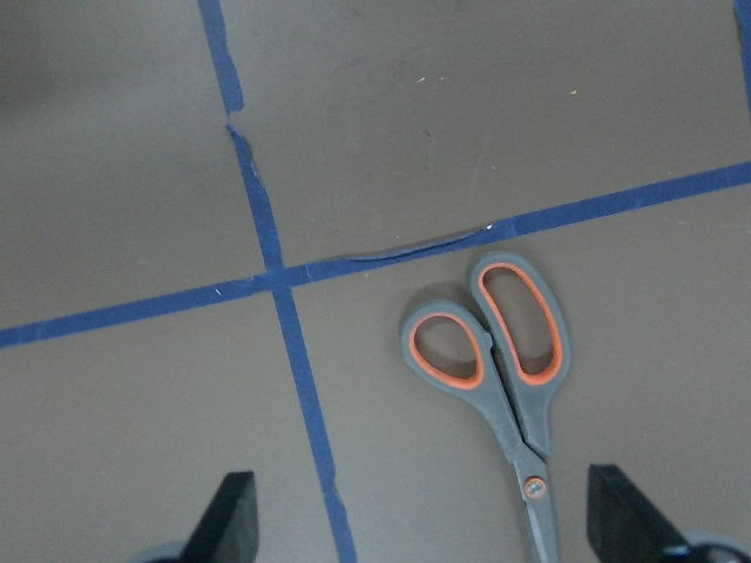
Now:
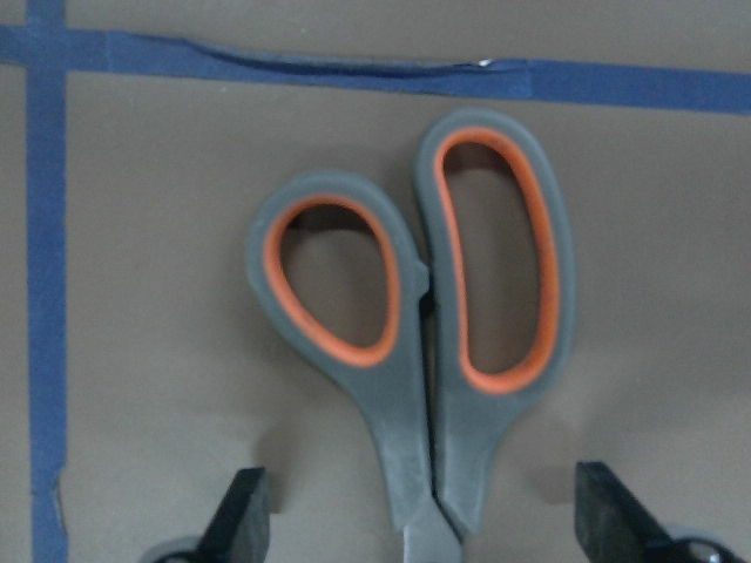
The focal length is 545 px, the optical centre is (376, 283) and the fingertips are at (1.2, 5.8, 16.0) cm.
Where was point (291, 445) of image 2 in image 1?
[444, 434]
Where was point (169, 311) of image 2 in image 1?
[367, 385]
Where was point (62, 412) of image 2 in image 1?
[328, 448]
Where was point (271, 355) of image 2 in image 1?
[422, 394]
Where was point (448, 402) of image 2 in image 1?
[518, 395]
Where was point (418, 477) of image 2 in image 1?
[513, 434]
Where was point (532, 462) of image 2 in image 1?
[569, 412]
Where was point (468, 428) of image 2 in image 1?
[531, 404]
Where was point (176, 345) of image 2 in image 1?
[374, 401]
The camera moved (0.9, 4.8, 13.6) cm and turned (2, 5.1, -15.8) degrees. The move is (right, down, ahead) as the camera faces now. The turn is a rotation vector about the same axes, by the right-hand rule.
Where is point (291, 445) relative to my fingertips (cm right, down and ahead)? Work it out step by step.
In image 1: (444, 434)
Lens distortion: small
Without the rotation = (444, 434) rotated by (-2, -5.1, 15.8) degrees = (350, 460)
Shift in x = 350 - 291 = 59 px
Pixels from centre = 350 - 376 = -26 px
Depth = (focal length * move right - pixels from centre * move ahead) / shift = (545 * 0.9 - (-26) * 13.6) / 59 = (490.5 - (-353.6)) / 59 = 844.1 / 59 = 14.3 cm
Right of the camera = (x - centre x) * depth / focal length = (291 - 376) * 14.3 / 545 = -2.2 cm
Down from the camera = (y - centre y) * depth / focal length = (445 - 283) * 14.3 / 545 = 4.3 cm
Offset = (right, down, depth) - fingertips = (-2.2, 4.3, 14.3) - (1.2, 5.8, 16.0) = (-3.4, -1.5, -1.7) cm
If I closed now, would that point be between the fingertips? maybe
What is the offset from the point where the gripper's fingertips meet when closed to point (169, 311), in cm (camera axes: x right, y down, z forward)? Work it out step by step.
In image 1: (367, 385)
Lens distortion: small
Without the rotation = (367, 385) rotated by (-2, -5.1, 15.8) degrees = (288, 392)
Shift in x = 288 - 169 = 119 px
Pixels from centre = 288 - 376 = -88 px
Depth = (focal length * move right - pixels from centre * move ahead) / shift = (545 * 0.9 - (-88) * 13.6) / 119 = (490.5 - (-1196.8)) / 119 = 1687.3 / 119 = 14.2 cm
Right of the camera = (x - centre x) * depth / focal length = (169 - 376) * 14.2 / 545 = -5.4 cm
Down from the camera = (y - centre y) * depth / focal length = (311 - 283) * 14.2 / 545 = 0.7 cm
Offset = (right, down, depth) - fingertips = (-5.4, 0.7, 14.2) - (1.2, 5.8, 16.0) = (-6.6, -5.1, -1.8) cm
If I closed now, would that point be between the fingertips? no
